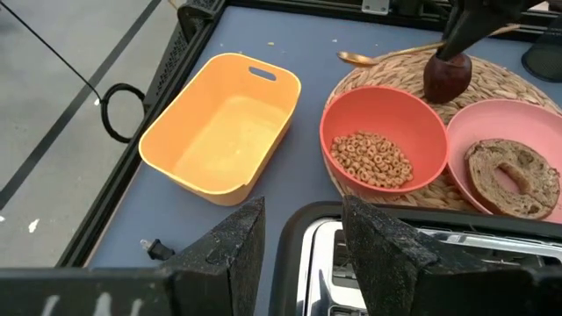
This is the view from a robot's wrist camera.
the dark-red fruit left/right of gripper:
Right.
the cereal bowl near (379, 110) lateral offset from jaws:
0.120 m right.
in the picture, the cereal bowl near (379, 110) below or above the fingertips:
Above.
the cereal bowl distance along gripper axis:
0.290 m.
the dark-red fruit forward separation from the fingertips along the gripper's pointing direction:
0.304 m.
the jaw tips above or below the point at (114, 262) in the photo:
Above.
